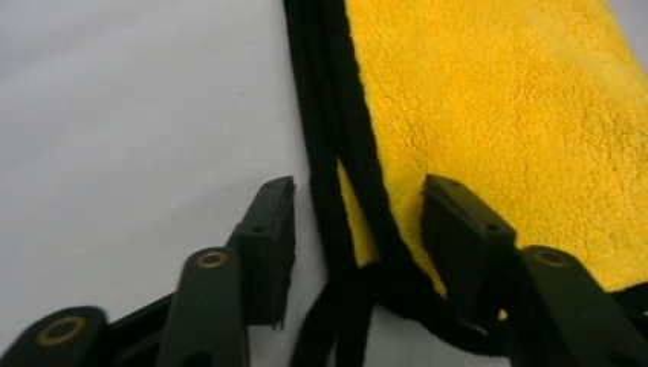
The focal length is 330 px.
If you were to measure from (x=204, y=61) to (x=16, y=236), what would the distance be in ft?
0.276

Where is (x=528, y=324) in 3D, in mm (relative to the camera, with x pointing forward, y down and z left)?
(59, 25, -36)

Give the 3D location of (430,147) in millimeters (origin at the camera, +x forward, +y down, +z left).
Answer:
(108, -12, -34)

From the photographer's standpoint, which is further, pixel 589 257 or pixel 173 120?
pixel 173 120

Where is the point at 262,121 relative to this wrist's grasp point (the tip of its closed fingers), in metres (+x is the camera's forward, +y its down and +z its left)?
(0.011, -0.031, 0.033)

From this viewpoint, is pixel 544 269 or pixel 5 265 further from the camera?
pixel 5 265

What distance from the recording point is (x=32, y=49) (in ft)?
0.395

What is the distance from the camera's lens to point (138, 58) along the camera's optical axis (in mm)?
126

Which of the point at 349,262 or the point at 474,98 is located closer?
the point at 349,262

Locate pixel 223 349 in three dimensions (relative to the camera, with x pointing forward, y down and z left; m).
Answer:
(0.047, 0.024, 0.014)

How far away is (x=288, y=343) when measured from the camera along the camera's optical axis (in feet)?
0.275

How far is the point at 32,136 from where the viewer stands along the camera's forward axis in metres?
0.110

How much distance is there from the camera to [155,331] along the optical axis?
0.062m

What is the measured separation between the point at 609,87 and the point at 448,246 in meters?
0.103

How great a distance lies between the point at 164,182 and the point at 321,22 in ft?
0.282

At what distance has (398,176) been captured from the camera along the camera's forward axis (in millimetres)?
102

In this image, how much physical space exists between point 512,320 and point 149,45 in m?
0.147

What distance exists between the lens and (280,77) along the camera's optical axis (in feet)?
0.397

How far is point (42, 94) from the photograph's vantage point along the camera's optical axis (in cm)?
11.5

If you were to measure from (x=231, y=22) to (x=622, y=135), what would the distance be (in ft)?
0.503

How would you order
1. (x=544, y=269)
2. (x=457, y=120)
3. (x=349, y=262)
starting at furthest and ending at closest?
1. (x=457, y=120)
2. (x=349, y=262)
3. (x=544, y=269)

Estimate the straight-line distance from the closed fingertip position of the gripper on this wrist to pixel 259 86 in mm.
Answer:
60

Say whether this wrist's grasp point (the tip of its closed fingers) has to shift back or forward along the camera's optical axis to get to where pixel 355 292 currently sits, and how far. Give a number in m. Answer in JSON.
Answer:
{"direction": "back", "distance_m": 0.025}

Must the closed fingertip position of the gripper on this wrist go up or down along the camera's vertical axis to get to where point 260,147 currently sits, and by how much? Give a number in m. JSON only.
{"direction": "up", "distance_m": 0.021}

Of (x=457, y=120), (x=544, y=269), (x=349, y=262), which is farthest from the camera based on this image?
(x=457, y=120)

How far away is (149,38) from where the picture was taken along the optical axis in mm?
129

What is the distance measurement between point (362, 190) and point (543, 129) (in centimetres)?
7.2
